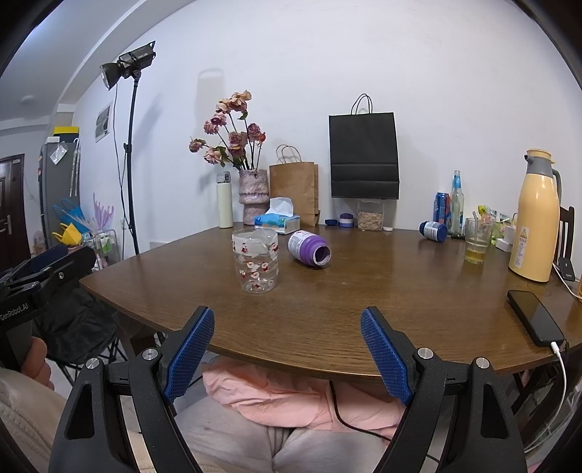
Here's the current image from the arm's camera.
Using a heat-style depth colormap where near is light and far is dark, would the vase or the purple cup be the darker patch? Answer the purple cup or the vase.
the vase
If a sonar at the camera pinged, whose echo would come back first, the vase or the purple cup?
the purple cup
